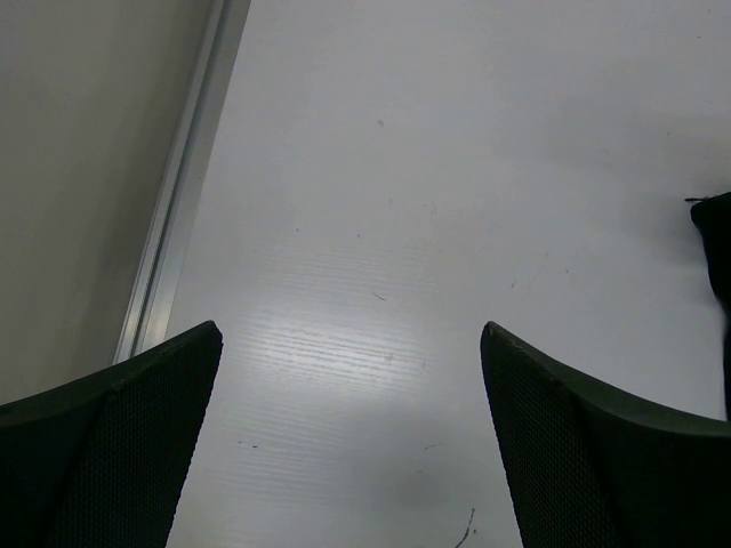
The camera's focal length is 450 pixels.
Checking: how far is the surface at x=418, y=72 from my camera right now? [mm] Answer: about 439 mm
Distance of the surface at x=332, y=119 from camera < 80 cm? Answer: yes
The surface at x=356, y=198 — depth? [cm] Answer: about 40.6 cm
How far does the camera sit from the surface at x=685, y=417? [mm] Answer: about 74 mm
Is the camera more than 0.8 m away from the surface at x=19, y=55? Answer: no
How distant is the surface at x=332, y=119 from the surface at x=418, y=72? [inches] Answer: about 3.9 in
